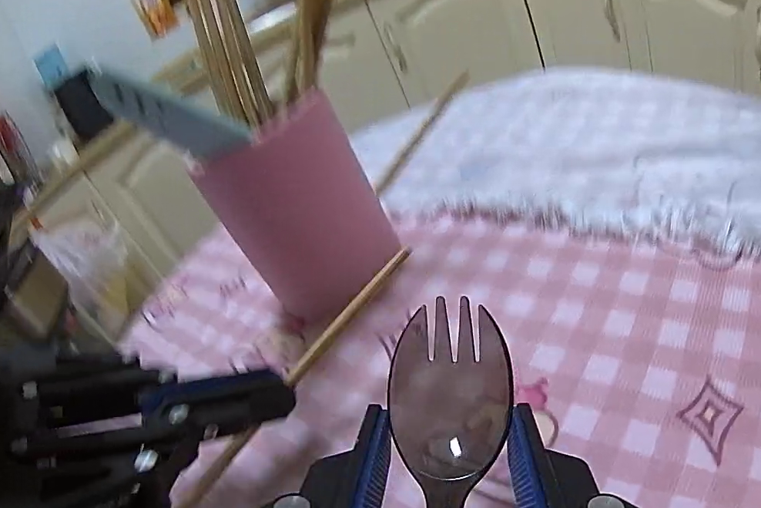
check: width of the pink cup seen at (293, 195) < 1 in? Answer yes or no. no
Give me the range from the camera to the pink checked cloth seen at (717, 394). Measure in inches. It's 6.1 in away.
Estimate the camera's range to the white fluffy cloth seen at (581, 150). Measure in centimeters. Close to 28.7 cm.
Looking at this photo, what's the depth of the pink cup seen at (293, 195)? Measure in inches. I'd say 8.2 in.
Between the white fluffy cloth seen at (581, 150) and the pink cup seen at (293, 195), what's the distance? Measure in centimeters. Just about 18.1 cm.
